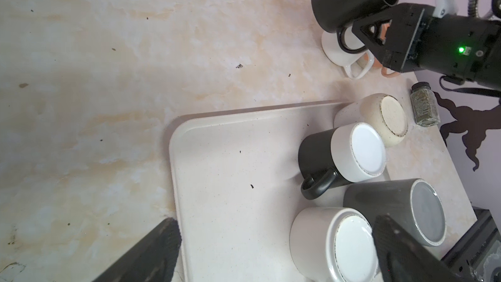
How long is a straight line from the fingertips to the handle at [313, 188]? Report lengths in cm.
19.4 centimetres
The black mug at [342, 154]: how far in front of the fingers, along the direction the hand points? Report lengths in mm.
156 millimetres
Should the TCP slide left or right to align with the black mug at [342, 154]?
right
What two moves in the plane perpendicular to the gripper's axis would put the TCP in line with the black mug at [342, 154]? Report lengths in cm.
8.8 centimetres to the right, 8.0 centimetres down
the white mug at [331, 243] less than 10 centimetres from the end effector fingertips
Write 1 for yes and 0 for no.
0
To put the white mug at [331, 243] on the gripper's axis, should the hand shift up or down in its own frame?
down
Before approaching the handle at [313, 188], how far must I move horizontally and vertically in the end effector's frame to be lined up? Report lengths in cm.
5.2 centimetres to the right, 12.2 centimetres down
